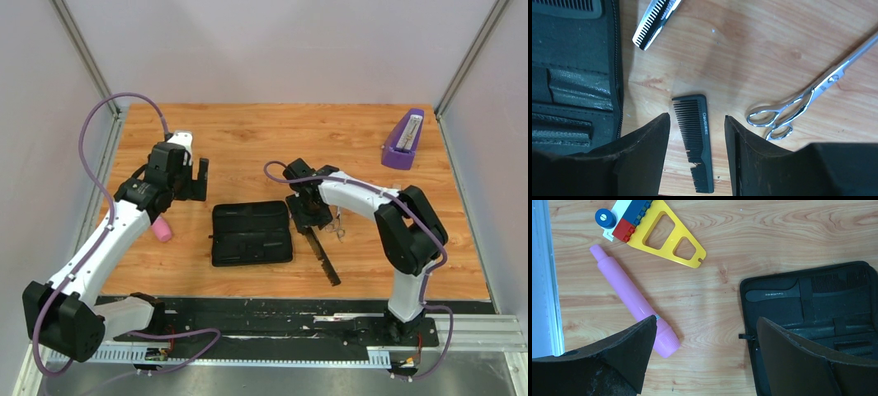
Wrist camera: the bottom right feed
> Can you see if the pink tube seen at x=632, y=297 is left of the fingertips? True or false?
True
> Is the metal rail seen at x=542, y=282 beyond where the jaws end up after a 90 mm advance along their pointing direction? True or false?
True
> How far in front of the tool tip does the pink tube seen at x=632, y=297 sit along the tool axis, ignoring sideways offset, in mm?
About 108 mm
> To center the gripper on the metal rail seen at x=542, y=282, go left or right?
Left
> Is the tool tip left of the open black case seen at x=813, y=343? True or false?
True
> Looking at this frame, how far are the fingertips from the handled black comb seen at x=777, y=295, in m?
About 0.196 m
